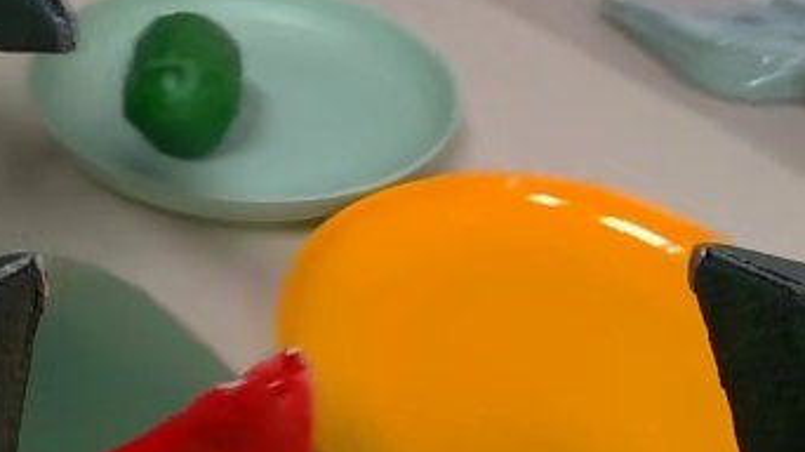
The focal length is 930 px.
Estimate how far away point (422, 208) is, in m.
0.383
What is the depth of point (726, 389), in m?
0.093
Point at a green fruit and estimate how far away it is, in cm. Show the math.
Location: (182, 88)
Opposite edges: (131, 67), (238, 103)
Size in pixels = sqrt((238 - 131)^2 + (103 - 67)^2) = 113 px
True size ≈ 4.9 cm
Depth = focal length * true size / size in pixels = 930 * 4.9 / 113 = 40.3 cm
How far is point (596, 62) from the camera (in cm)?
55.6
